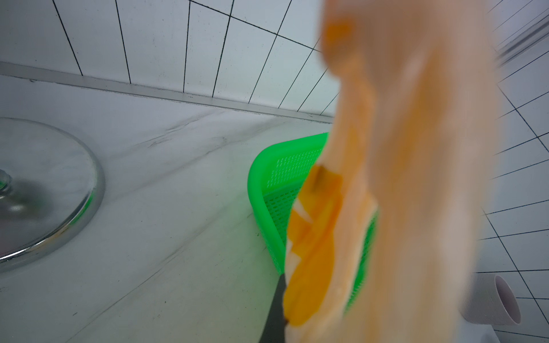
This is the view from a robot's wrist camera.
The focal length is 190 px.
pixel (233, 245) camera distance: 0.272m
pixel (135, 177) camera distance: 0.250m
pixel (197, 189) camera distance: 0.281m
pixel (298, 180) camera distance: 0.371m
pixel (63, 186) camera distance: 0.199m
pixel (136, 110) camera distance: 0.288m
